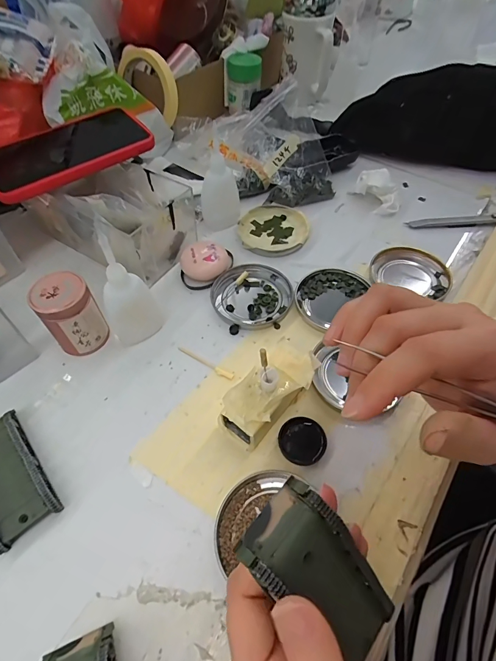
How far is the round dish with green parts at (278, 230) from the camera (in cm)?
42.9
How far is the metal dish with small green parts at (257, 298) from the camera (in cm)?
36.9
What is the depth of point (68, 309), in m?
0.299
